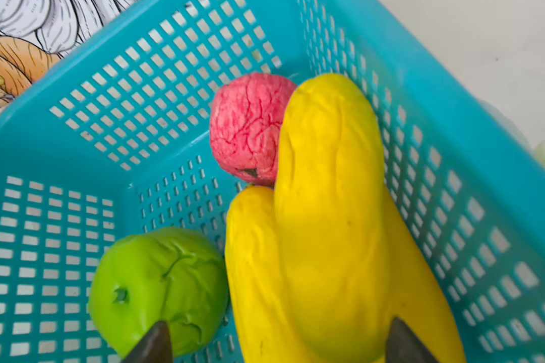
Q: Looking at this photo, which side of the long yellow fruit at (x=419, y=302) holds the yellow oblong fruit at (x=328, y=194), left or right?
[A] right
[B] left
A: B
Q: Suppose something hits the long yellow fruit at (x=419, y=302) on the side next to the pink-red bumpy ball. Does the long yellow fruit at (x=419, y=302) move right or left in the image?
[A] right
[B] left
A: A
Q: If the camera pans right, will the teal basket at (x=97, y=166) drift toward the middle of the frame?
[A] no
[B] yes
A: A
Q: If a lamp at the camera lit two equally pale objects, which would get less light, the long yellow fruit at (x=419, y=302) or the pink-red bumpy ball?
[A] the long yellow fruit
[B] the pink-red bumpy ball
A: B
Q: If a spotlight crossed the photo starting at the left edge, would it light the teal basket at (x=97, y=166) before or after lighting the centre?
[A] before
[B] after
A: A
